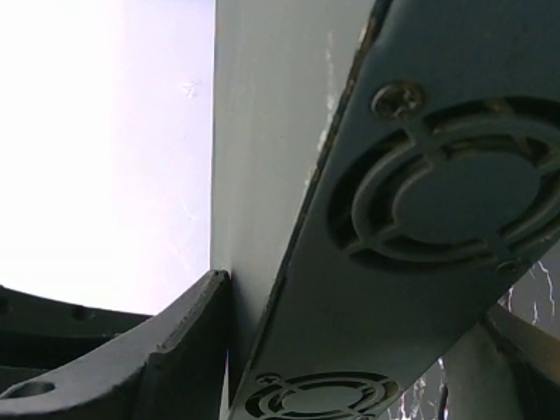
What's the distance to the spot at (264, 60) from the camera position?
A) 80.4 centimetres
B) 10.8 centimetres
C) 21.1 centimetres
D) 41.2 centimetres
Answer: B)
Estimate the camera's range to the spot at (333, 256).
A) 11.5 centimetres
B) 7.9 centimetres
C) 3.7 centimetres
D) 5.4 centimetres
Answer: B)
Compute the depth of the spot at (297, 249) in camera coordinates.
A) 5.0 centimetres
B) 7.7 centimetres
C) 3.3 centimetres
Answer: B)
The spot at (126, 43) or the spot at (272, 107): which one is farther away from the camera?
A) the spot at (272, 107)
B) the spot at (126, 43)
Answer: B)
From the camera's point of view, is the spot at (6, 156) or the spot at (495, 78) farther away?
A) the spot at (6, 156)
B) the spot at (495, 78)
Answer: A)
